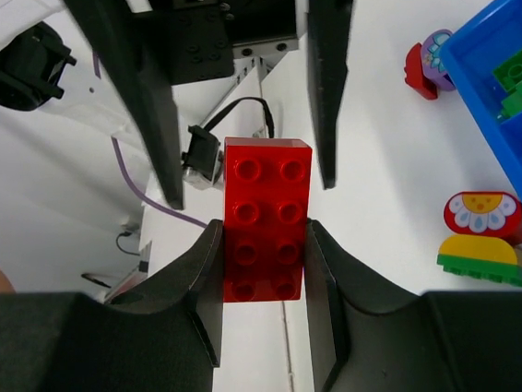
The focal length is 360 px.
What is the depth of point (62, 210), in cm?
132.6
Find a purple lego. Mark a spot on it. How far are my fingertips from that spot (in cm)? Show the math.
Where the fingertips would meet: at (266, 228), depth ≈ 14.9 cm
Purple lego: at (433, 69), depth ≈ 38.7 cm
Ahead = object depth - fingertip depth = 38.7 - 14.9 = 23.8 cm
Right of the fingertips ≈ 17.5 cm
Down from the fingertips ≈ -13.5 cm
Distance = √(ahead² + right² + down²) = √(23.8² + 17.5² + (-13.5)²) = 32.5 cm
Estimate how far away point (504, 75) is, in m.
0.330
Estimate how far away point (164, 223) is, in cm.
96.0
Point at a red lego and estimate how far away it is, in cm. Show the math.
Pixel: (267, 170)
Edges: (224, 219), (306, 221)
Apparent span = √((306 - 224)² + (221 - 219)²) = 82 px
Physical span ≈ 3.1 cm
Distance = focal length × physical span / apparent span = 360 × 3.1 / 82 = 13.6 cm
